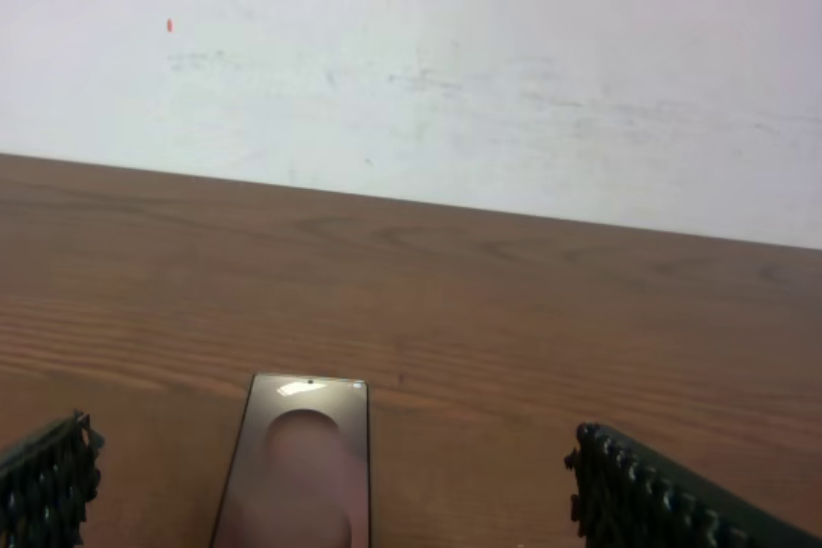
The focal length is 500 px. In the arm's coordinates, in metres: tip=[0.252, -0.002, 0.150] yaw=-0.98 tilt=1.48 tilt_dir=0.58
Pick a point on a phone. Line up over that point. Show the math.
Phone: at (296, 504)
Going straight down, the gripper lands: below the picture
Gap right in the picture ~ -0.005 m
Gap up in the picture ~ 0.093 m
Picture right, in the arm's axes = (cos(yaw), sin(yaw)) = (cos(-0.98), sin(-0.98)) = (0.557, -0.830)
Picture up, in the arm's axes = (-sin(yaw), cos(yaw)) = (0.830, 0.557)
Move = gap right * picture right + gap up * picture up = -0.005 * (0.557, -0.830) + 0.093 * (0.830, 0.557) = (0.074, 0.056) m
New position = tip + move = (0.252, -0.002) + (0.074, 0.056) = (0.326, 0.054) m
Length of the move = sqrt(0.074**2 + 0.056**2) = 0.093 m
Already lined up (within 0.02 m)? 0.093 >= 0.02, so no
